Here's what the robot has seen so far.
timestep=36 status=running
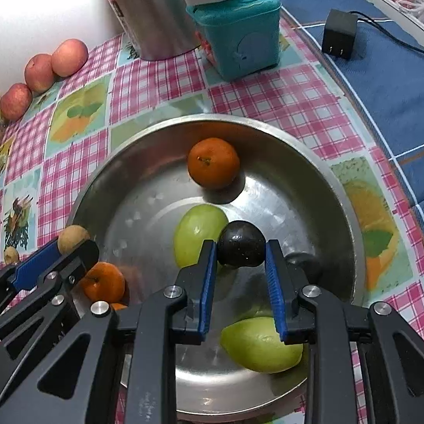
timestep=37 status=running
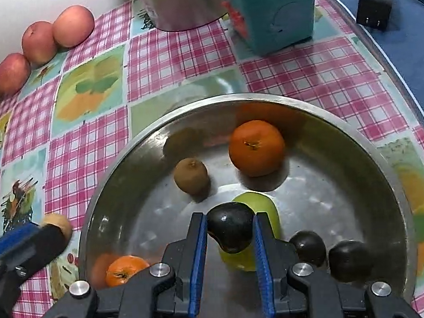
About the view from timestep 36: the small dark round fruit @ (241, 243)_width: 2.5 cm
